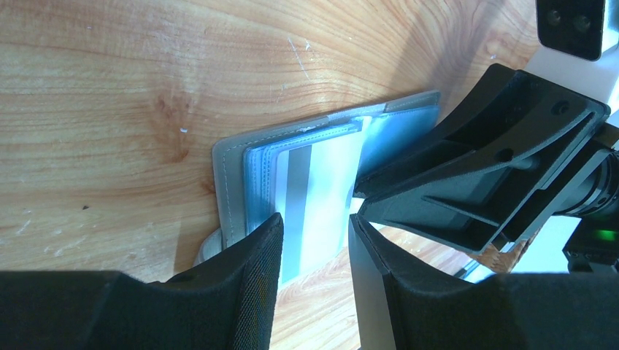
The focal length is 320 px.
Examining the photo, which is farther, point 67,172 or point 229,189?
point 229,189

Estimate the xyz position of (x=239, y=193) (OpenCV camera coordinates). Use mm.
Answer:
(-32, 6, 134)

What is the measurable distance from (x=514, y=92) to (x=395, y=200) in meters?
0.098

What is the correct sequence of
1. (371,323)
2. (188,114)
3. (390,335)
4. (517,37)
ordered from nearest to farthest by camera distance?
(390,335)
(371,323)
(188,114)
(517,37)

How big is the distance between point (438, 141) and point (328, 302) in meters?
0.157

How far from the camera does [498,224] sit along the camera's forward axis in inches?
6.95

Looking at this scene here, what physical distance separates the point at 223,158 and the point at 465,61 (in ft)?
0.653

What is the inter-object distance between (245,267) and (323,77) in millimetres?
94

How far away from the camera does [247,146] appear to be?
12.7cm

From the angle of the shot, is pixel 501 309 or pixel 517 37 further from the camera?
pixel 517 37

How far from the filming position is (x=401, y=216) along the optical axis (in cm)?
18.1

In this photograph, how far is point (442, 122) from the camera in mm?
199

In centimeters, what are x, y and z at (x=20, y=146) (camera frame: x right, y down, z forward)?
(-7.6, -0.8, 8.1)

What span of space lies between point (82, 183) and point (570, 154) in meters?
0.211

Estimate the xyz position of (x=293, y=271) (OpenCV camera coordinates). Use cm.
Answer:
(-1.2, 5.4, 18.3)

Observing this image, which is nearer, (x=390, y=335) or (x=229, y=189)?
(x=390, y=335)

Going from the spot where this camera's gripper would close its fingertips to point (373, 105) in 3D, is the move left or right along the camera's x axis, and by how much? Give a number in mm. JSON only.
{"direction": "right", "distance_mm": 33}

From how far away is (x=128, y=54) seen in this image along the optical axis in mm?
88

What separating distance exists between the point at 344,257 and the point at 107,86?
0.195m

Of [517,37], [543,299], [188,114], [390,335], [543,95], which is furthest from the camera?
[517,37]

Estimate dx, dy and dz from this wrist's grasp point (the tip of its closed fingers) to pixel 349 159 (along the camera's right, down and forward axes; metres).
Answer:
(0.019, -0.029, 0.019)

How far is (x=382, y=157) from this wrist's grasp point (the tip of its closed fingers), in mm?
71

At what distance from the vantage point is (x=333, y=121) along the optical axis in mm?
157

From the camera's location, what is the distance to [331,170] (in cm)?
16.3

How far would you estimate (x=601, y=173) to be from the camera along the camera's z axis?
7.37 inches

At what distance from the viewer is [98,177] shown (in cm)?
9.7

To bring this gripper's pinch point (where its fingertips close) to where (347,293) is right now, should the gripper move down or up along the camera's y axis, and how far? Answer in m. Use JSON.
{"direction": "down", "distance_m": 0.084}
